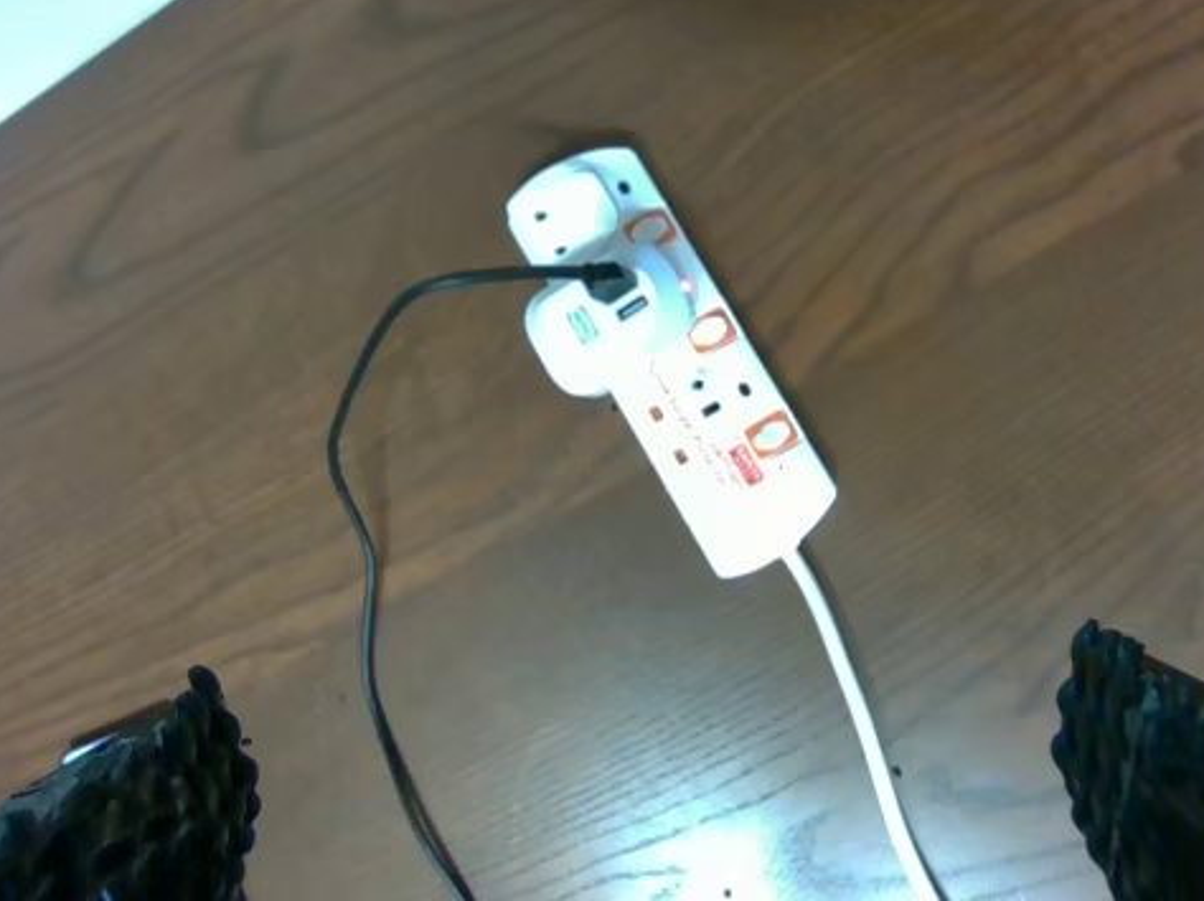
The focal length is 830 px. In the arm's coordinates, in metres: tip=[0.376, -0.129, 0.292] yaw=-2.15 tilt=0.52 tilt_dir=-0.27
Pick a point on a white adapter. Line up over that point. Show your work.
White adapter: pixel (648, 346)
Spot straight below the gripper: (738, 561)
Offset right in the image ≈ -0.035 m
Offset up in the image ≈ 0.092 m
Image right, in the arm's axes = (cos(yaw), sin(yaw)) = (cos(-2.15), sin(-2.15)) = (-0.547, -0.837)
Image up, in the arm's axes = (-sin(yaw), cos(yaw)) = (0.837, -0.547)
Move = offset right × image right + offset up × image up = -0.035 × (-0.547, -0.837) + 0.092 × (0.837, -0.547) = (0.096, -0.021) m
New position = tip + move = (0.376, -0.129) + (0.096, -0.021) = (0.472, -0.150) m
Distance to move = √(0.096² + (-0.021)²) = 0.098 m
Already lined up (within 0.02 m)? 0.098 ≥ 0.02, so no
